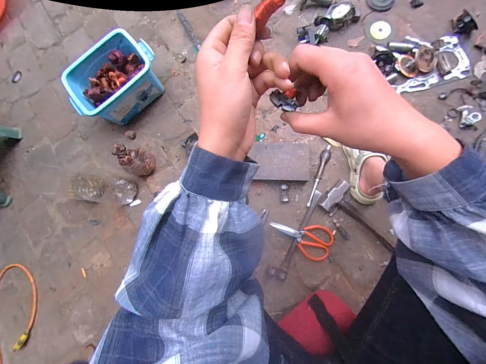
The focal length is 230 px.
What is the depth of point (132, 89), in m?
0.723
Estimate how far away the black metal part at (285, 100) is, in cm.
24.6
